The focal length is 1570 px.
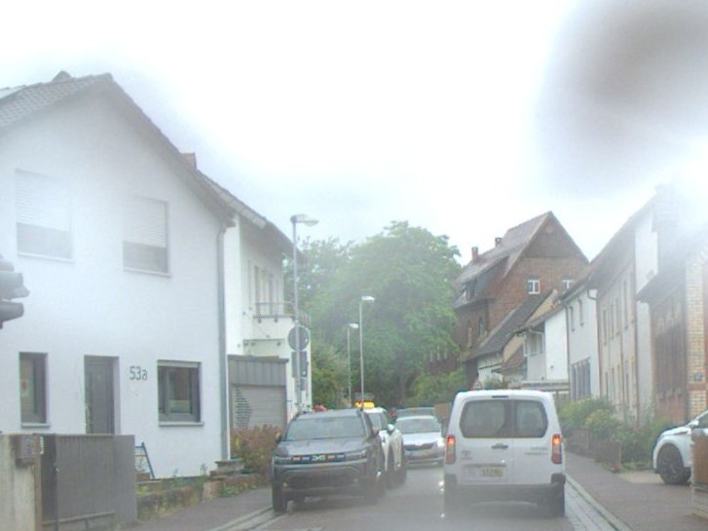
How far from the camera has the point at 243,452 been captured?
34.9 metres

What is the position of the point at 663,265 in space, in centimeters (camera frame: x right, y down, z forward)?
(866, -3, 4356)

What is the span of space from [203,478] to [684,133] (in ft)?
67.5

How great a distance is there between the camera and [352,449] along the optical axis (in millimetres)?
27014

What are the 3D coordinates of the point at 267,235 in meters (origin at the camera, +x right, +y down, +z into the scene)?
(-2.97, -0.99, 55.62)

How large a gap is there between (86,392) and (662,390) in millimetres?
19379

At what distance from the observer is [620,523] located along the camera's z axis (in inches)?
779

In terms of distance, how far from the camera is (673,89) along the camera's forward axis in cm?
1400

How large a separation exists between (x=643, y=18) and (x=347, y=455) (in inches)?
555

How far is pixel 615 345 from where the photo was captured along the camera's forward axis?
59613mm

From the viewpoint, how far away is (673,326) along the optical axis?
132 ft

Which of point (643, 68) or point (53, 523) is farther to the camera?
point (53, 523)

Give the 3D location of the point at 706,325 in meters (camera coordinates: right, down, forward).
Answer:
(8.32, 1.34, 36.59)

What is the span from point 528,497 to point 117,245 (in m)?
12.1

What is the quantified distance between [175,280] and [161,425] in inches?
115

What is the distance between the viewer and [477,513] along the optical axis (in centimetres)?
2350

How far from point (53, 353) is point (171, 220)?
15.7ft

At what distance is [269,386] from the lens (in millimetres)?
49038

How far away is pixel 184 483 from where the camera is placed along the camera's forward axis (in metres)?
30.7
